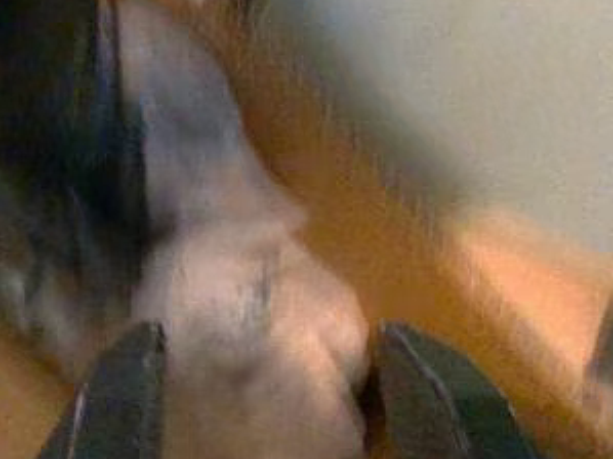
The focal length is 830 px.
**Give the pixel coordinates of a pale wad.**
(x=257, y=314)

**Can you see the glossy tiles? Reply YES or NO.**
NO

